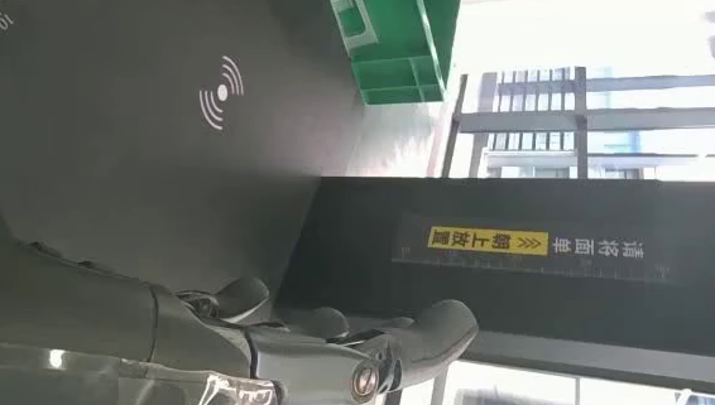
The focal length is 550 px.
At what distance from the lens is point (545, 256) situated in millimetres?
414

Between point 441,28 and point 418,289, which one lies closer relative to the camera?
point 418,289

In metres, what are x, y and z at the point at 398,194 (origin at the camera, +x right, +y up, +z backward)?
(0.036, 0.007, -0.489)

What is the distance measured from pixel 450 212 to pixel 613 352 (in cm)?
15.9

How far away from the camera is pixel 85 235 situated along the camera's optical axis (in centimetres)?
26.9

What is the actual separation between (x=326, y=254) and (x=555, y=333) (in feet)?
0.624

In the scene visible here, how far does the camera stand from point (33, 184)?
240 mm

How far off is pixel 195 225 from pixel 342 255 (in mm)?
149

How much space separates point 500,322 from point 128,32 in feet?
1.007

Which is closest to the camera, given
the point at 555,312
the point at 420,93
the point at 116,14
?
the point at 116,14

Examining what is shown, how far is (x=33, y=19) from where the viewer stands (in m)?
0.236

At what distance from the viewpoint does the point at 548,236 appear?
42.3cm

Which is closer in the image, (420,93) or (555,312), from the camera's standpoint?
(555,312)

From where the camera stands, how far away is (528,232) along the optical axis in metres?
0.430

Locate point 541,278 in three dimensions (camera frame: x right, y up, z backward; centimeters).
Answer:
(13.3, -5.5, -40.4)

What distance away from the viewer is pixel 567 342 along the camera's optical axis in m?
0.373

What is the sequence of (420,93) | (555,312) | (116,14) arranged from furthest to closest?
(420,93)
(555,312)
(116,14)

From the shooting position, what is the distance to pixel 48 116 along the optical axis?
0.246 m

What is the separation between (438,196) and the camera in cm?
47.6

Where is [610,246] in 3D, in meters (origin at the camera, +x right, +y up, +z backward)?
(0.183, -0.032, -0.405)

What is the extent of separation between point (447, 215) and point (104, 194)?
27.6 cm

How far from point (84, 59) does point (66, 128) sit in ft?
0.120
